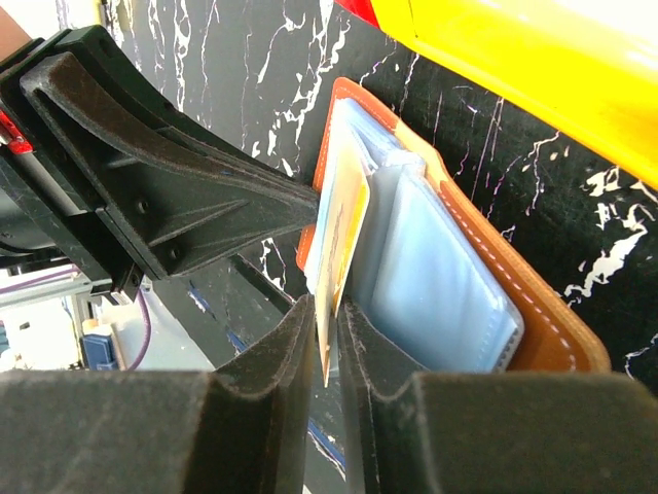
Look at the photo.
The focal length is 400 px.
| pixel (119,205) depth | 160 millimeters |
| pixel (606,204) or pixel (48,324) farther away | Pixel (48,324) |
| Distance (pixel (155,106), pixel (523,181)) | 148 millimeters |
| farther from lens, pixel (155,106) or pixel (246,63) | Pixel (246,63) |
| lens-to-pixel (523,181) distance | 130 millimeters |
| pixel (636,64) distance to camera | 67 millimeters |
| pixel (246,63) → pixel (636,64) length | 207 millimeters |
